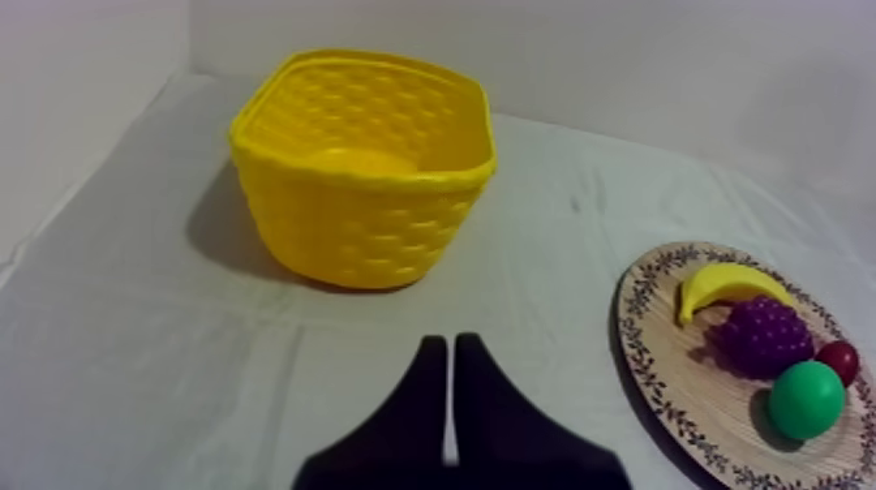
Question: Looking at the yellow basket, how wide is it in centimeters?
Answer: around 17.4 cm

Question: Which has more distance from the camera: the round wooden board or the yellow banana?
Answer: the yellow banana

